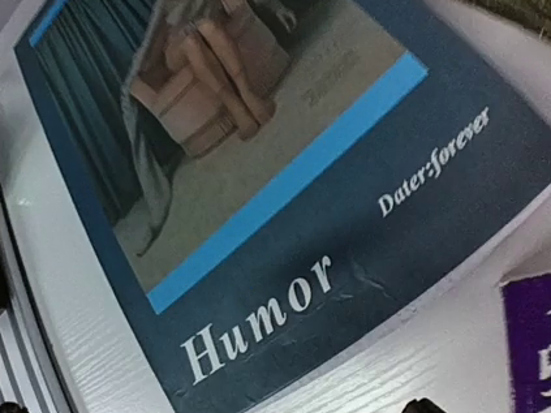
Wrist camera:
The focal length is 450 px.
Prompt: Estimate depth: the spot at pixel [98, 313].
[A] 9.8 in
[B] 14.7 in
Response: [A] 9.8 in

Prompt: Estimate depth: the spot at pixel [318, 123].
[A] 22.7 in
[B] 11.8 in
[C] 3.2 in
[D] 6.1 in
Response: [D] 6.1 in

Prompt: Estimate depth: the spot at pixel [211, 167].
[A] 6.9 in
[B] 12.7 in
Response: [A] 6.9 in

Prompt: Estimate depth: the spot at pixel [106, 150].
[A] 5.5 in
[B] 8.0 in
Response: [B] 8.0 in

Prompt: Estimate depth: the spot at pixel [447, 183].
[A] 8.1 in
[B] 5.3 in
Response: [B] 5.3 in

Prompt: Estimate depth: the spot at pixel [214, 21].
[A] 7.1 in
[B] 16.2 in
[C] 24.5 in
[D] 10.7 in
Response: [A] 7.1 in

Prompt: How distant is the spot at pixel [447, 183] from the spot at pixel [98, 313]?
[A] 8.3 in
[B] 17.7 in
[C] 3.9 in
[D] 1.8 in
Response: [A] 8.3 in

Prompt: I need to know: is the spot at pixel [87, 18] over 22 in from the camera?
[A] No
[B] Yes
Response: [A] No

